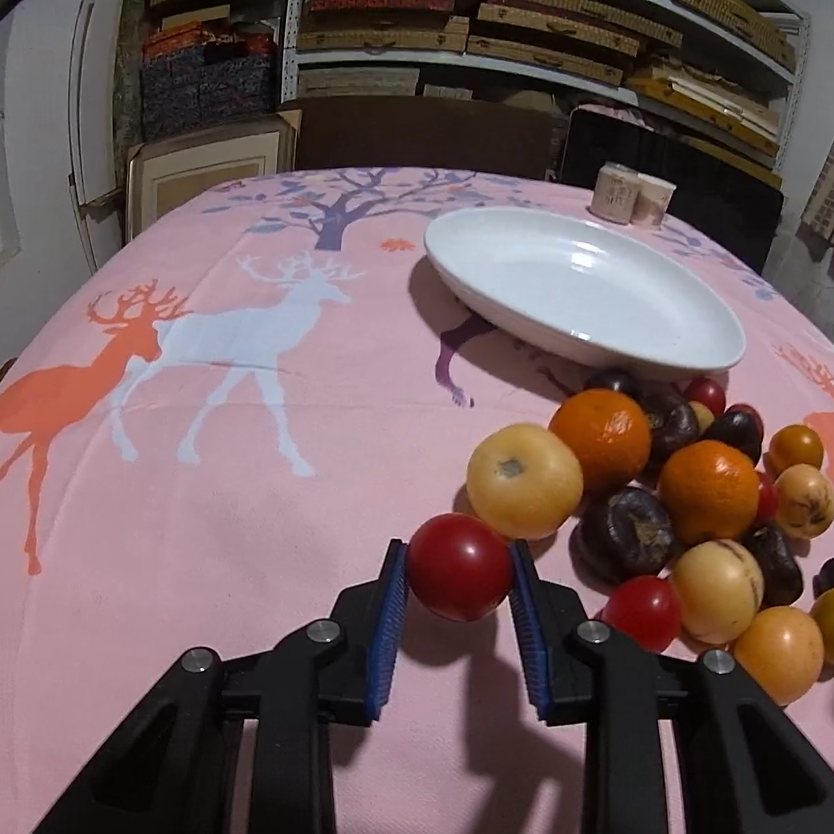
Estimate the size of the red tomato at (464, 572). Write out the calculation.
Actual size ≈ 3.0 cm
Edges: (413, 534), (502, 601)
Apparent size = √((502 - 413)² + (601 - 534)²) = 111 px
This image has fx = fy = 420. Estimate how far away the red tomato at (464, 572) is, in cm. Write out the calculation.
Depth = focal length · actual size / apparent size = 420 · 3.0 / 111 = 11.4 cm
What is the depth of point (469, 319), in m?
0.263
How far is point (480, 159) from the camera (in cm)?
113.1
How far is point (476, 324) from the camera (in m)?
0.260
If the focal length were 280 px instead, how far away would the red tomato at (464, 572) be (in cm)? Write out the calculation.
Depth = focal length · actual size / apparent size = 280 · 3.0 / 111 = 7.6 cm
